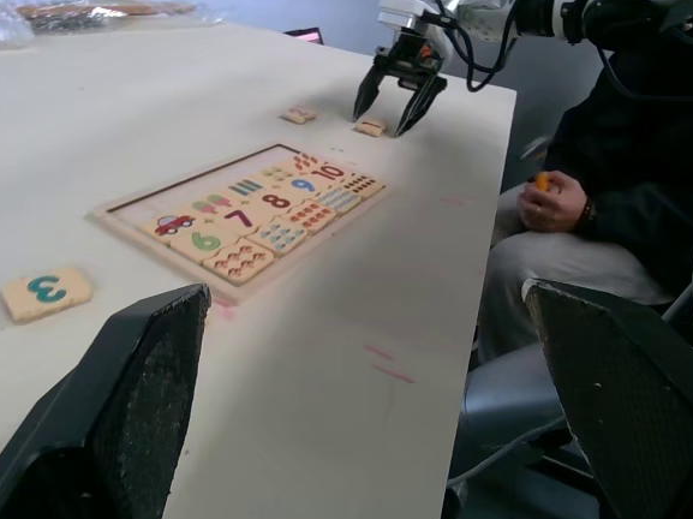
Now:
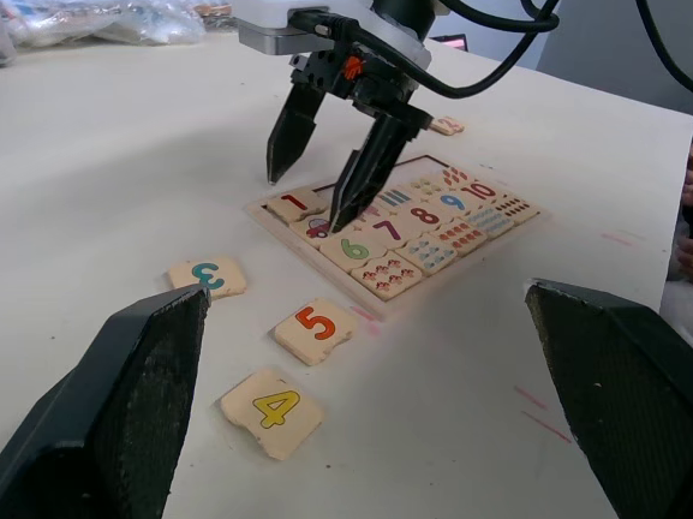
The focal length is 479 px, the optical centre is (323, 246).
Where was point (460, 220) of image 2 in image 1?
[310, 201]
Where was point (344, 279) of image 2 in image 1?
[196, 270]
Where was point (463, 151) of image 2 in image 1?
[313, 138]
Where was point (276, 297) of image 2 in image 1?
[125, 299]
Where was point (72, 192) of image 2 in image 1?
out of view
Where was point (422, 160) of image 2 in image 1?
[273, 149]
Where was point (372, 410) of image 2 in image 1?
[229, 390]
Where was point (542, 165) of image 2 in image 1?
[387, 143]
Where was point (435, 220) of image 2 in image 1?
[286, 204]
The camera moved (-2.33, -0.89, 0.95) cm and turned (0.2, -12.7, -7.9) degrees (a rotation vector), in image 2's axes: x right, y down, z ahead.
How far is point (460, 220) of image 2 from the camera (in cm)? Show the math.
In image 1: (310, 201)
Lens distortion: small
Without the rotation = (310, 201) rotated by (-0.2, 12.7, 7.9) degrees = (423, 208)
Shift in x = 423 - 460 = -37 px
Pixels from centre = 423 - 323 = 100 px
Depth = (focal length · move right - pixels from centre · move ahead) / shift = (479 · (-2.33) - 100 · 0.95) / (-37) = (-1116.07 - 95) / (-37) = -1211.07 / (-37) = 32.7 cm
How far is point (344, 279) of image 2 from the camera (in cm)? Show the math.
In image 1: (196, 270)
Lens distortion: small
Without the rotation = (196, 270) rotated by (-0.2, 12.7, 7.9) degrees = (303, 261)
Shift in x = 303 - 344 = -41 px
Pixels from centre = 303 - 323 = -20 px
Depth = (focal length · move right - pixels from centre · move ahead) / shift = (479 · (-2.33) - (-20) · 0.95) / (-41) = (-1116.07 - (-19)) / (-41) = -1097.07 / (-41) = 26.8 cm
